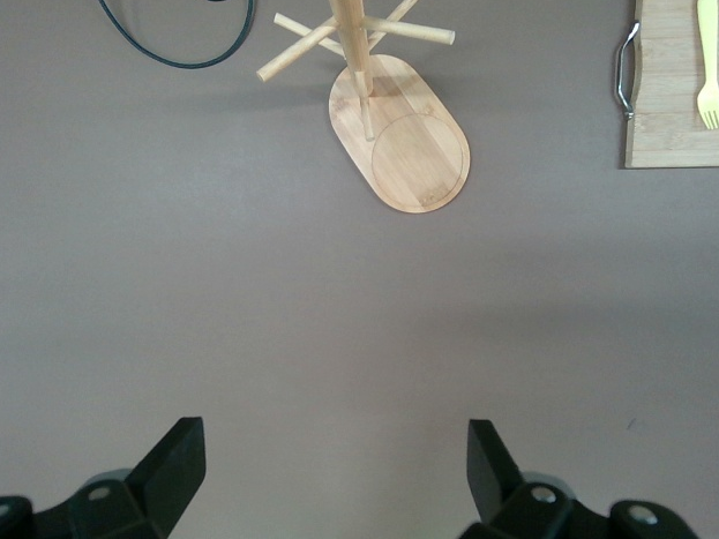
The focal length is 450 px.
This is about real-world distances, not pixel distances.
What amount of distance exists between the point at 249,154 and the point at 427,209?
252mm

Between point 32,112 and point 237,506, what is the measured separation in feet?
2.105

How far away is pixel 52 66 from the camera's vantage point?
611mm

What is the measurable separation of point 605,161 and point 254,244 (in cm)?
48.4

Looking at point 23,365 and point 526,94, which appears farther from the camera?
point 23,365

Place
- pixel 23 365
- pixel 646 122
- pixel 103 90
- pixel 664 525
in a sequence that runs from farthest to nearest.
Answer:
pixel 23 365 → pixel 103 90 → pixel 646 122 → pixel 664 525

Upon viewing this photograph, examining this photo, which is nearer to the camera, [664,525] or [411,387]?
[664,525]

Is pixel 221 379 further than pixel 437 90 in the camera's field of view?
Yes

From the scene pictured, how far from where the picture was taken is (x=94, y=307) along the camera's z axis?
653 millimetres

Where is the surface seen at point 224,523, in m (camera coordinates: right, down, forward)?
(-0.211, 0.396, 0.688)

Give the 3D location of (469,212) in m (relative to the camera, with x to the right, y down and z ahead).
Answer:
(0.148, -0.076, 0.604)

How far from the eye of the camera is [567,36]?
0.567m

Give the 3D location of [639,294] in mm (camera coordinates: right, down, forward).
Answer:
(384, 35, 604)

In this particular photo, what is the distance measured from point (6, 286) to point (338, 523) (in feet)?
1.995

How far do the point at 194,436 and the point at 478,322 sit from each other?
0.528m

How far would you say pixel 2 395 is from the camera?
0.680m

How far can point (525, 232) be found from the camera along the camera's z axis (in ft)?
1.977

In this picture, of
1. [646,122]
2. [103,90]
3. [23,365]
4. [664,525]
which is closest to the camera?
[664,525]

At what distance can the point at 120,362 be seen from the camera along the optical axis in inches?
26.07

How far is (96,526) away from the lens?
91mm

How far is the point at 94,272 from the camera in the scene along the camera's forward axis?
2.119 ft

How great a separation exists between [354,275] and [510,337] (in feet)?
0.771

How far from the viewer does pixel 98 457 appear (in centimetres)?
68.5
